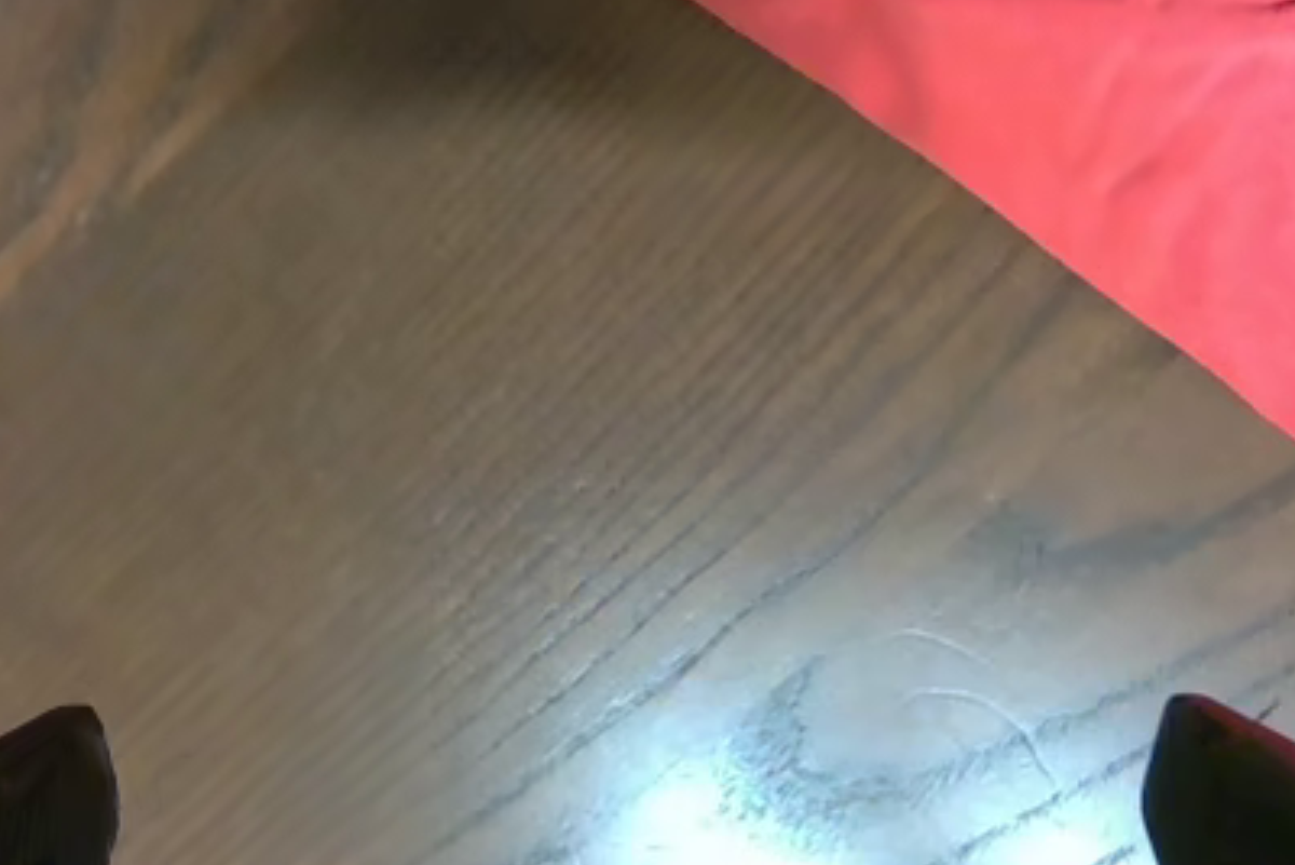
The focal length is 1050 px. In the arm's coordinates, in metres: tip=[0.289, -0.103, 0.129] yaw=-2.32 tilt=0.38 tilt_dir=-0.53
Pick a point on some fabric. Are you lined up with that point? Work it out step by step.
Fabric: at (1267, 50)
Where the gripper would land: (679, 525)
Error right in the picture ≈ 0.119 m
Error up in the picture ≈ 0.100 m
Picture right, in the arm's axes = (cos(yaw), sin(yaw)) = (cos(-2.32), sin(-2.32)) = (-0.681, -0.732)
Picture up, in the arm's axes = (-sin(yaw), cos(yaw)) = (0.732, -0.681)
Move = error right * picture right + error up * picture up = 0.119 * (-0.681, -0.732) + 0.100 * (0.732, -0.681) = (-0.008, -0.155) m
New position = tip + move = (0.289, -0.103) + (-0.008, -0.155) = (0.281, -0.258) m
Distance to move = sqrt((-0.008)^2 + (-0.155)^2) = 0.155 m
Lined up (within 0.02 m)? 0.155 >= 0.02, so no
